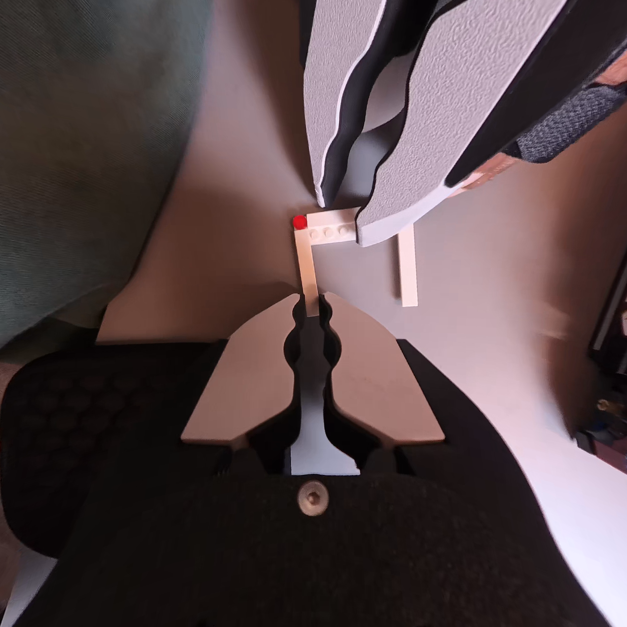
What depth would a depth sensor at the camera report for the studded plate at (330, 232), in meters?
0.147 m
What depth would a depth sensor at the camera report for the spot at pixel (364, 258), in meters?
0.148 m
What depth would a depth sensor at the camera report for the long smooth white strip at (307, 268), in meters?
0.146 m
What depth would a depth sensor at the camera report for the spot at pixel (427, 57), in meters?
0.072 m
